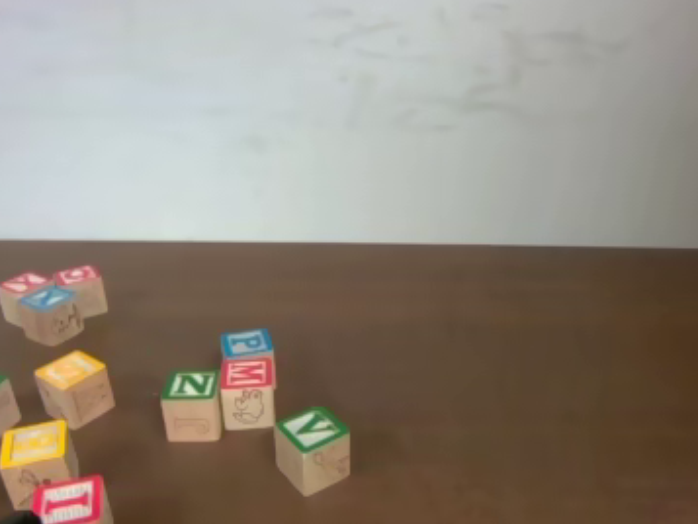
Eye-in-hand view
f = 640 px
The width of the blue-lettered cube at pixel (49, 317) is 42 millimeters.
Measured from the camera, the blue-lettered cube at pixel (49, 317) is 447 millimeters away.
